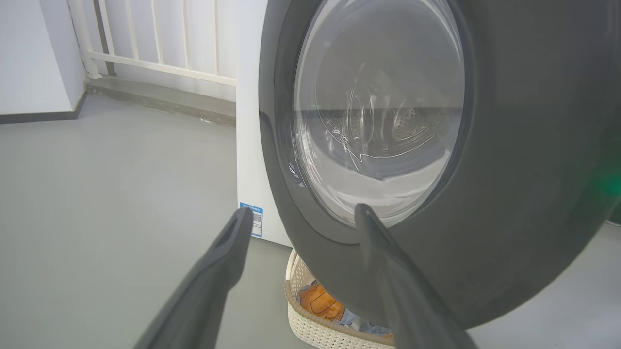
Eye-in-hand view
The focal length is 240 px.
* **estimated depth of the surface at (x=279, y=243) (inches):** 27
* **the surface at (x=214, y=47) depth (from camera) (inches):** 53
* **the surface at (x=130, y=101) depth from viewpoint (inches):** 58
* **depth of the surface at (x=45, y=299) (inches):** 19
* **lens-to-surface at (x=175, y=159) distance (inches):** 41
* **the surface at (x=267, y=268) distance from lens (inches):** 26
